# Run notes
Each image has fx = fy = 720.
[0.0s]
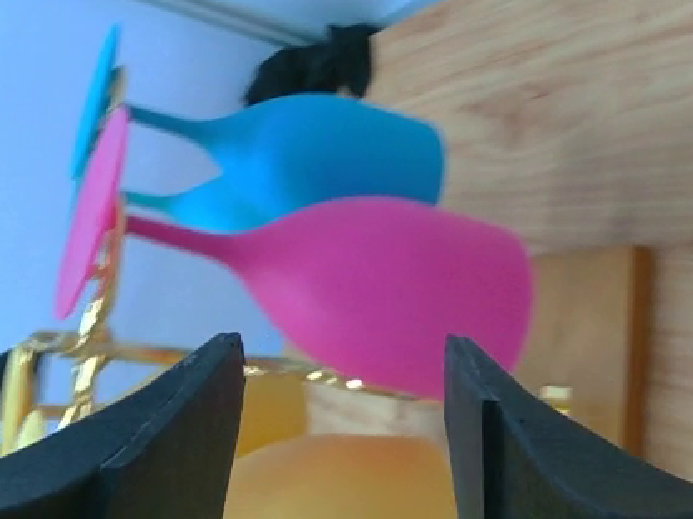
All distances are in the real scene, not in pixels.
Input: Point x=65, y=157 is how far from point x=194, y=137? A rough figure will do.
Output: roughly 62 cm
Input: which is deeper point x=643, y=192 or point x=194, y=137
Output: point x=643, y=192
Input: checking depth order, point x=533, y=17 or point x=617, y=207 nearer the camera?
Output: point x=617, y=207
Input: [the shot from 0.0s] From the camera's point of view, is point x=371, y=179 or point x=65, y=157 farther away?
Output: point x=65, y=157
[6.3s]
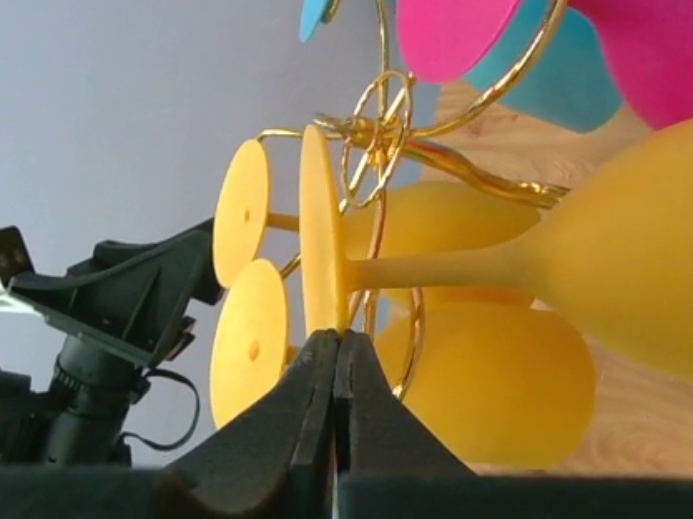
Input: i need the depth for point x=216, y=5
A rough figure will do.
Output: roughly 84 cm
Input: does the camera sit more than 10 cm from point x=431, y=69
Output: yes
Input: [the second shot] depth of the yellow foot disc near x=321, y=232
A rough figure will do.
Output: roughly 17 cm
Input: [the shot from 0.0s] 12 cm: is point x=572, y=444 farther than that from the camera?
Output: no
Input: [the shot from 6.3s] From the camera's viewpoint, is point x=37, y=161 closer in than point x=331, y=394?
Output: no
